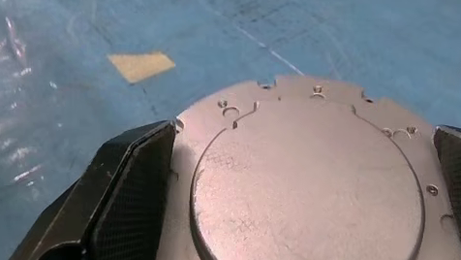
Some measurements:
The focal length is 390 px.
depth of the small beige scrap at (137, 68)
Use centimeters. 18.9 cm
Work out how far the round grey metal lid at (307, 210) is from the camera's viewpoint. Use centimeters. 8.2 cm
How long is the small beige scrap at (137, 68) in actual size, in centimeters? 2.8 cm
